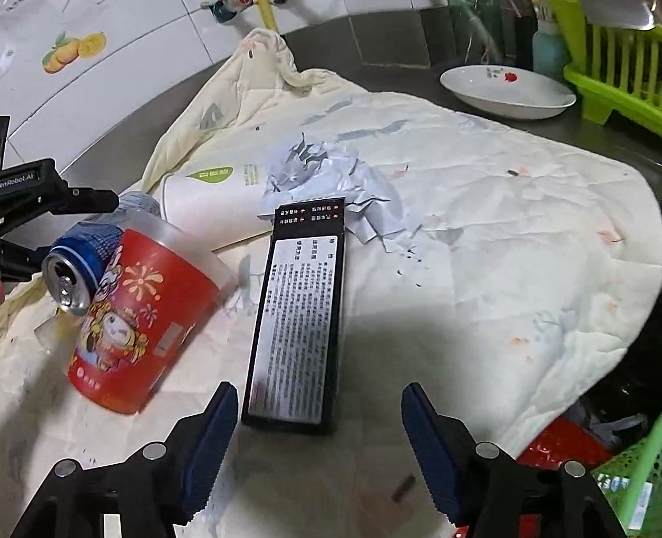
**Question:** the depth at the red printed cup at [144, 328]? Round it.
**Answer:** 16 centimeters.

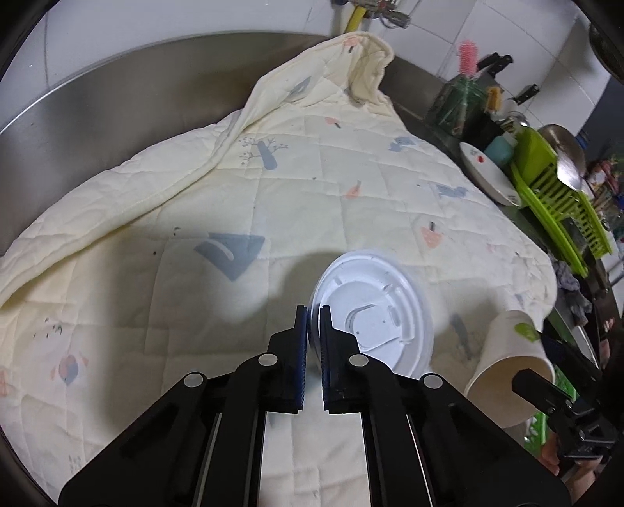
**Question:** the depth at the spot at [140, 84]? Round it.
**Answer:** 12 centimeters.

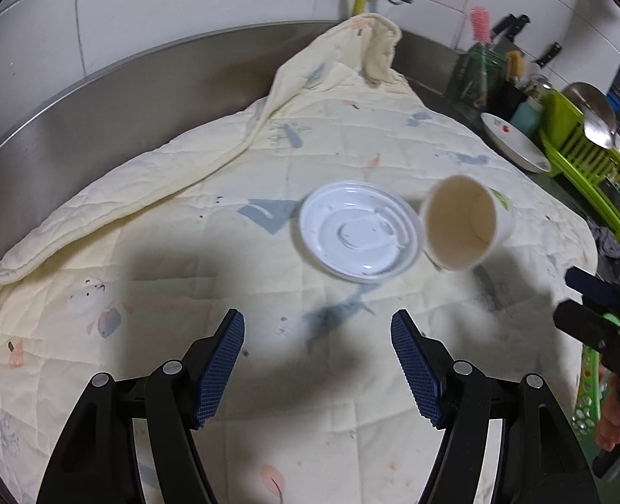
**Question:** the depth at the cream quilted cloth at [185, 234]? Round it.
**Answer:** 19 centimeters.

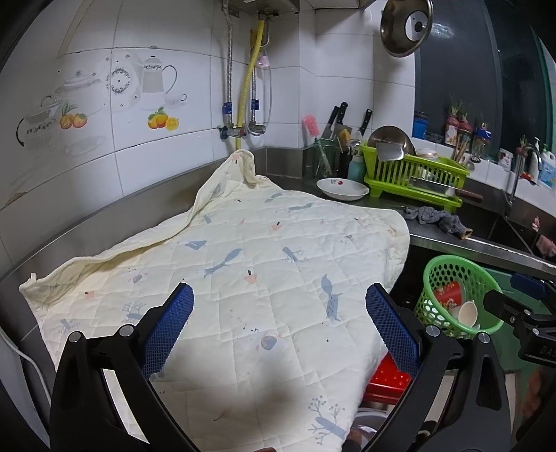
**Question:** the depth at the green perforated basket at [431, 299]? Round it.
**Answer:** 34 centimeters.

